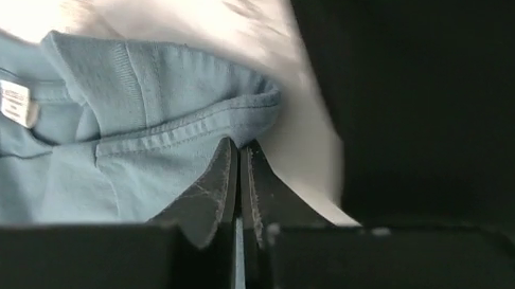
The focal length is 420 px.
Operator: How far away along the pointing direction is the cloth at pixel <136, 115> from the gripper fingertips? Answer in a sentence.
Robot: Moving straight along its axis, the tool tip reaches the level of the cloth at pixel <136, 115> after 0.022 m.
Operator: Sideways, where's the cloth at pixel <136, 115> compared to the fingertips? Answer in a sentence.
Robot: The arm's lateral step to align the jaws with the cloth at pixel <136, 115> is 0.043 m to the left.
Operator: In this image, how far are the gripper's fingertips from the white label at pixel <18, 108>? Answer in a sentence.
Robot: The white label at pixel <18, 108> lies roughly 0.130 m from the fingertips.
